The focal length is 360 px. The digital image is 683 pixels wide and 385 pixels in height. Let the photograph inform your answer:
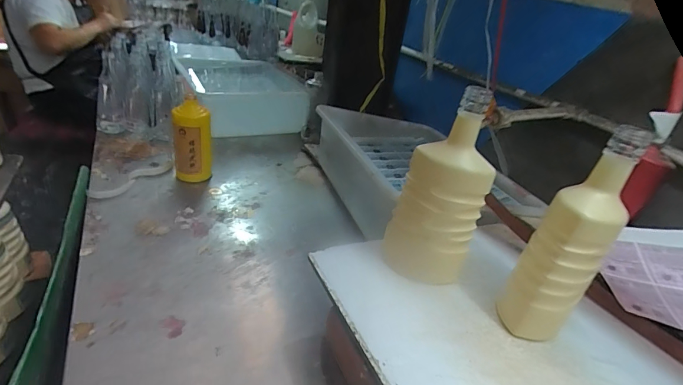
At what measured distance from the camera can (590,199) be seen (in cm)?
37.7

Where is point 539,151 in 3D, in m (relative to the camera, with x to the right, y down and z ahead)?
(0.455, -0.094, 0.832)

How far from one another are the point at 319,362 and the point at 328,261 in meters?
0.137

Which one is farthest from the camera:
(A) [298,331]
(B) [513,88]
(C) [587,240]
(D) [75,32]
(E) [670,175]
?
(D) [75,32]

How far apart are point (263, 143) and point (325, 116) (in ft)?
0.782

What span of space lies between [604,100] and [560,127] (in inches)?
4.66

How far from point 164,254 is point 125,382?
0.743 ft

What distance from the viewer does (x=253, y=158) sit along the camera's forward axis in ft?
3.119

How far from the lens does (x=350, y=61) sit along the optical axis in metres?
0.997

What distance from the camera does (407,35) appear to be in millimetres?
1044

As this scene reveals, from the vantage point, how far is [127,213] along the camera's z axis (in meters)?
0.680

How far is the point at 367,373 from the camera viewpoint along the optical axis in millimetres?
375

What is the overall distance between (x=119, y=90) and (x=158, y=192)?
283 mm

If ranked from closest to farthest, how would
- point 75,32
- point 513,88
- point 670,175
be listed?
point 670,175
point 513,88
point 75,32

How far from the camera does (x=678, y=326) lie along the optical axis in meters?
0.478

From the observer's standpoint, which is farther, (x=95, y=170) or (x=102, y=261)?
(x=95, y=170)

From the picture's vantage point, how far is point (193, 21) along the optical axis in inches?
41.81

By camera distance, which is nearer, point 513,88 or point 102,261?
point 102,261

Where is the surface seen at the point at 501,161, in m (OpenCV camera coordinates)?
(0.358, -0.069, 0.810)

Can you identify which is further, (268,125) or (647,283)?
(268,125)

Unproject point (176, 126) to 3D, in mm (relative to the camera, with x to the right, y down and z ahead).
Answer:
(-332, -133, 726)

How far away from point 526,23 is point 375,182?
17.54 inches

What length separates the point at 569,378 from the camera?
39.4 centimetres
